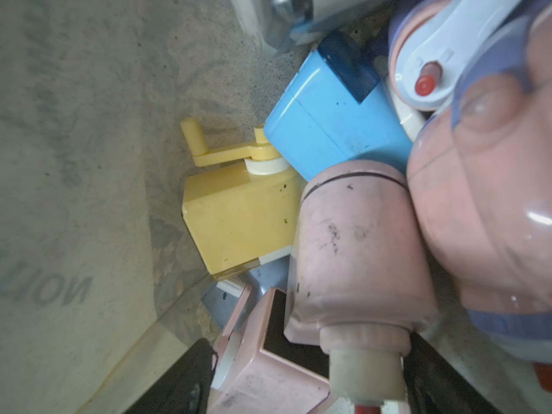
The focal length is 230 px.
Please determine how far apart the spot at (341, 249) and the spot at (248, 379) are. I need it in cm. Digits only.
8.1
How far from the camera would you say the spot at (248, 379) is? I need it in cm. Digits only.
11.1
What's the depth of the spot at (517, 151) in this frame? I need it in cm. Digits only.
5.4
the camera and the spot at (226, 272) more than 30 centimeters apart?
No
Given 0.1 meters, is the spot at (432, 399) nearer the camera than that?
Yes
